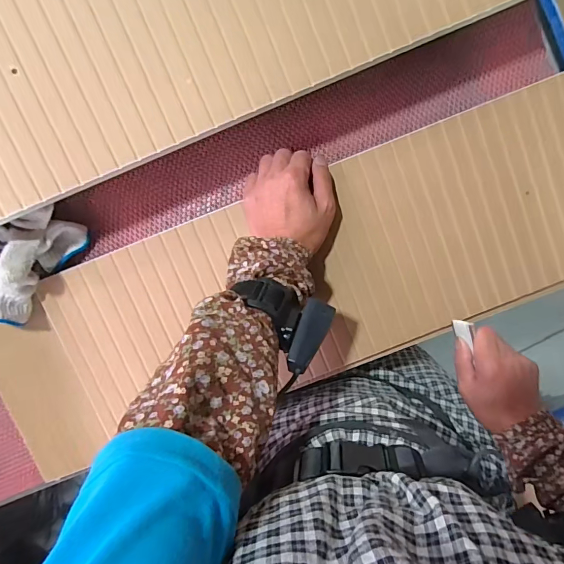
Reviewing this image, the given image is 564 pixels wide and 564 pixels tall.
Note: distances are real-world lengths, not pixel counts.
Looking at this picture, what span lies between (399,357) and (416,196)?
0.314m

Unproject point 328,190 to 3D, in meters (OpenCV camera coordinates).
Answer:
(0.053, -0.096, 0.423)

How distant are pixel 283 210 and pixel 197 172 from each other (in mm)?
139

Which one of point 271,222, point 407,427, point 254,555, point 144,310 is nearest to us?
point 254,555

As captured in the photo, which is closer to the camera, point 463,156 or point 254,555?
point 254,555

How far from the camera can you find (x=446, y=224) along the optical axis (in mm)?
441

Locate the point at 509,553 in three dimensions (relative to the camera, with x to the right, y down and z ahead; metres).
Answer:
(0.139, 0.166, 0.216)

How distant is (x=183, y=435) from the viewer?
0.242m

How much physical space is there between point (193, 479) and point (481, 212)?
15.78 inches

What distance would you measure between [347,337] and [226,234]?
18.3 cm

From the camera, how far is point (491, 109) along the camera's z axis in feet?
1.395

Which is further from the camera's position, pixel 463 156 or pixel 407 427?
pixel 463 156

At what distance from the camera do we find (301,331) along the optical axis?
0.361m

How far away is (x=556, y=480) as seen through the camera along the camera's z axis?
1.102 ft

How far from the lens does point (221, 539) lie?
0.223 meters

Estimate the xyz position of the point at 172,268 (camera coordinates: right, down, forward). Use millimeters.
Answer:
(-122, -14, 468)

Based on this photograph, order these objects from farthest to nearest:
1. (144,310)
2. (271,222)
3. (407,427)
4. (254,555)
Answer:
(144,310)
(271,222)
(407,427)
(254,555)

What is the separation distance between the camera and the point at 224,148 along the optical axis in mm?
479

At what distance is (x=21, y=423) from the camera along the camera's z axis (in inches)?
19.80

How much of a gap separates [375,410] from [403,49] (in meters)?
0.357

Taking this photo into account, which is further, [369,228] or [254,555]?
[369,228]

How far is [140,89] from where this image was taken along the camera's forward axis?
0.393 m

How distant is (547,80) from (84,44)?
1.531ft
